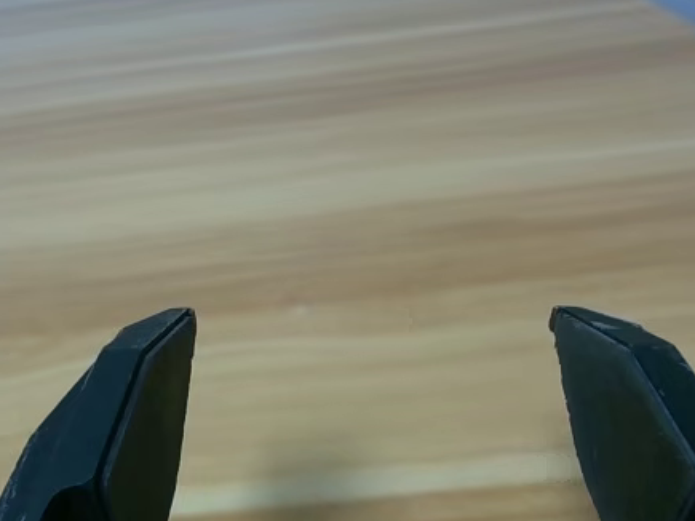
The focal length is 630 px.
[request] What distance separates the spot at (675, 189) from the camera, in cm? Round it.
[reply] 26 centimeters from the camera.
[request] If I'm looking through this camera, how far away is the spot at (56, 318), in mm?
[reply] Roughly 215 millimeters.
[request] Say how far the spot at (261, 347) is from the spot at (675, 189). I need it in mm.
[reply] 177 millimeters
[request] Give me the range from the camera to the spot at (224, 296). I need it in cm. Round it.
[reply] It's roughly 22 centimeters from the lens.
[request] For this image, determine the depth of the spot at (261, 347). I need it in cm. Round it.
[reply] Roughly 20 centimeters from the viewpoint.
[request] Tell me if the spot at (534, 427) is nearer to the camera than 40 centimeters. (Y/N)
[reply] Y
